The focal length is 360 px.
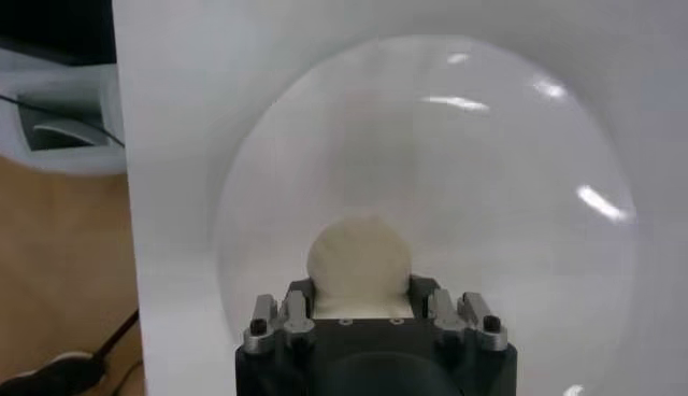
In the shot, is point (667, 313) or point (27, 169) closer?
point (667, 313)

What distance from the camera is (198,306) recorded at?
0.899 ft

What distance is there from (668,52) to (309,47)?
28.7 cm

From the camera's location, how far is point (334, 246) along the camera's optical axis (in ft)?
0.73

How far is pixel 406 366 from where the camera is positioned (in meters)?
0.13

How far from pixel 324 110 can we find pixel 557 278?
0.23 m

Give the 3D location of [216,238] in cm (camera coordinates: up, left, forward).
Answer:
(-2.4, 9.2, 25.1)

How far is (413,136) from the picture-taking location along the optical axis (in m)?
0.27

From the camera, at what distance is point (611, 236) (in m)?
0.28

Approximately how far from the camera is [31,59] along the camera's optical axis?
0.69 m

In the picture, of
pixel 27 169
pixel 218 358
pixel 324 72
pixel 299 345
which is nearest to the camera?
pixel 299 345

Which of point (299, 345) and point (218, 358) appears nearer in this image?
point (299, 345)

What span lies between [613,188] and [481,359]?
21.0cm

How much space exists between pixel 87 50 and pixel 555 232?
857 millimetres

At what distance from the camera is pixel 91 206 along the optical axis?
96.6 centimetres

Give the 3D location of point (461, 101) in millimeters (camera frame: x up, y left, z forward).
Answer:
(77, -86, 264)

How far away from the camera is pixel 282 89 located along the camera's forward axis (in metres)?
0.27

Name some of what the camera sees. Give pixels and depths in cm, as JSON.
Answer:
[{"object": "bun", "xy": [358, 262], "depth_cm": 21.7}, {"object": "plate", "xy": [484, 216], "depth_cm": 27.7}]
